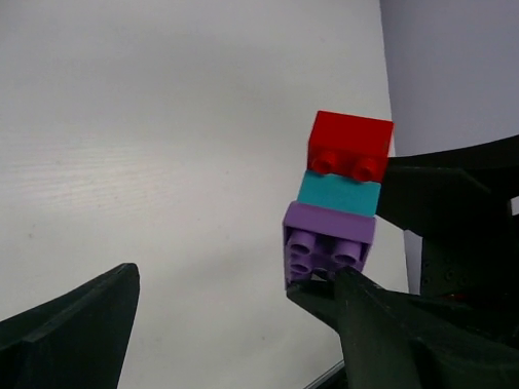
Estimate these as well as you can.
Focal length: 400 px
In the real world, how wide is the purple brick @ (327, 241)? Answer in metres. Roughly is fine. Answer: 0.03 metres
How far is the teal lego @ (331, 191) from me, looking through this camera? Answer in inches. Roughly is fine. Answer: 6 inches
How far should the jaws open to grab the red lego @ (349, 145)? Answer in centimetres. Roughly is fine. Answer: 3 centimetres
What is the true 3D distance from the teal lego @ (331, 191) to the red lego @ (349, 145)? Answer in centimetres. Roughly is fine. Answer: 2 centimetres
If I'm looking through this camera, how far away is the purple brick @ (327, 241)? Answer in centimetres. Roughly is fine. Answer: 15 centimetres
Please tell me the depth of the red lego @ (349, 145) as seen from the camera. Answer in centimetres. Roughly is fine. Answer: 15 centimetres
